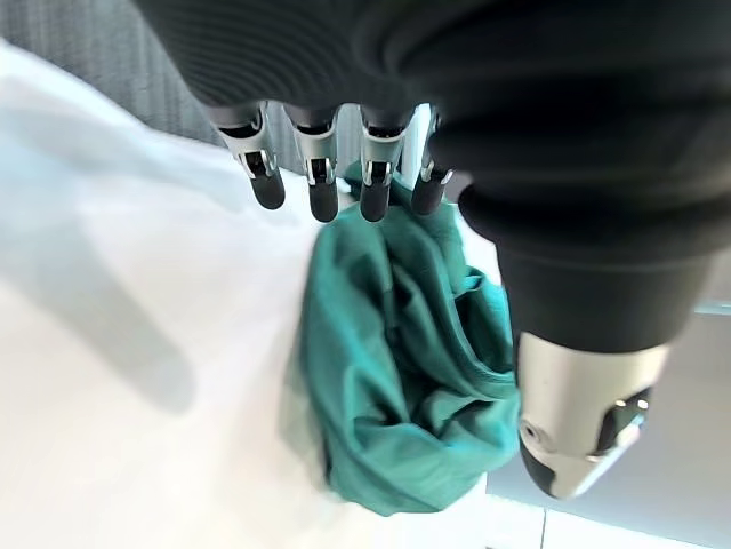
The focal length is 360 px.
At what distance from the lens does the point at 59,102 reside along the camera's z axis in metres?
0.151

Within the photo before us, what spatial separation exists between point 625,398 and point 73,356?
0.179 meters

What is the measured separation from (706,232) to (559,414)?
0.045m

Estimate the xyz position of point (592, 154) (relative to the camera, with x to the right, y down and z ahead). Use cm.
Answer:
(2.8, -1.8, 4.6)

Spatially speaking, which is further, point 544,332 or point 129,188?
point 129,188

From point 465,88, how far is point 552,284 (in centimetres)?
3.4

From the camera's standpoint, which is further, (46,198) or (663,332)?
(46,198)

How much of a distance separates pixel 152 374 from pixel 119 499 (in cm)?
5.0

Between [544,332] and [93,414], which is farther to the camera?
[93,414]

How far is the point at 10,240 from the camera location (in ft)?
0.421

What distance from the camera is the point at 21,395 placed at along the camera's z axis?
12.5cm

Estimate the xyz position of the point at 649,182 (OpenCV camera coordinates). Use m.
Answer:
(0.036, -0.015, 0.046)

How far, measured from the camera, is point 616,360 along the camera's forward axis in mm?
66

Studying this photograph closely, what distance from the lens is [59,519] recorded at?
0.420 ft

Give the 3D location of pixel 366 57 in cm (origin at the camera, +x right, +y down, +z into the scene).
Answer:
(-0.1, -3.7, 5.5)

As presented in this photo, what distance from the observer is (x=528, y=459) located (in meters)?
0.094

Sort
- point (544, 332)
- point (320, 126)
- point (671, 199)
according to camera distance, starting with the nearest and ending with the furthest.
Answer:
point (671, 199), point (544, 332), point (320, 126)

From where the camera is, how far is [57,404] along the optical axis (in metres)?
0.133

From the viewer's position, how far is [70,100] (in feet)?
0.501

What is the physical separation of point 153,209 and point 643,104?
0.619ft

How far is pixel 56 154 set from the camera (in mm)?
146

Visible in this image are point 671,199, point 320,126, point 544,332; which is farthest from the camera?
point 320,126

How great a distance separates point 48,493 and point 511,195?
0.582 feet
